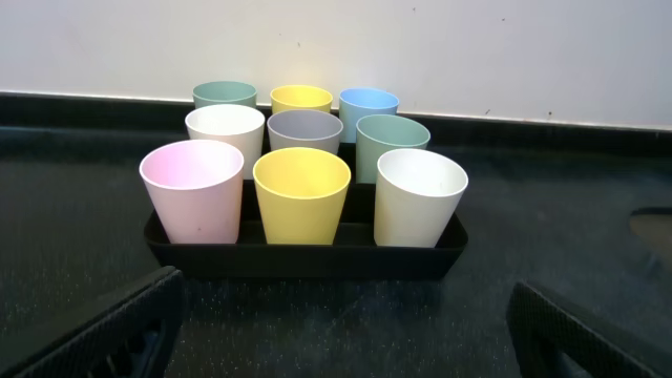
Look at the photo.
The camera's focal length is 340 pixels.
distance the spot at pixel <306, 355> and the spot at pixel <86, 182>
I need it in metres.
0.315 meters
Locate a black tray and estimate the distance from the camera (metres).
<305, 260>, 0.267 meters
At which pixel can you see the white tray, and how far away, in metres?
no white tray visible
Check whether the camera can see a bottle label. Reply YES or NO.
NO
